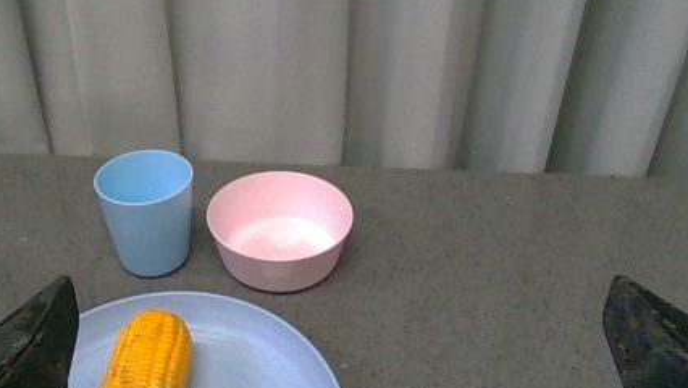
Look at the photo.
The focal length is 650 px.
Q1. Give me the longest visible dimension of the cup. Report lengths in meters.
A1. The true length of the cup, not its pixel size, is 0.103 m.

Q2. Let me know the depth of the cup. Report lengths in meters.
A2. The cup sits 0.551 m from the camera.

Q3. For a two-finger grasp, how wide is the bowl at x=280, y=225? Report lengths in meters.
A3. The real width of the bowl at x=280, y=225 is roughly 0.114 m.

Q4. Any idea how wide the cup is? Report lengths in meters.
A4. The cup is approximately 0.066 m in width.

